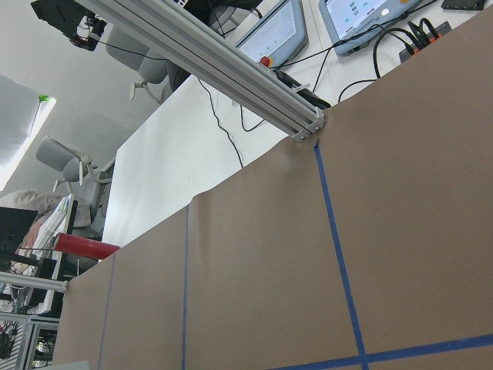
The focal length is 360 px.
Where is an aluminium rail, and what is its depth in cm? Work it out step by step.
Pixel: (216, 66)
Endpoints: (192, 74), (218, 33)
Apparent size = √((218 − 192)² + (74 − 33)²) = 49 px
Physical size ≈ 6.6 cm
Depth = focal length × physical size ÷ apparent size = 360 × 6.6 ÷ 49 = 48.5 cm
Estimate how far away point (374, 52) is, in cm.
60.1
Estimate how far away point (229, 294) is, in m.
0.678
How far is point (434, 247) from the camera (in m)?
0.434
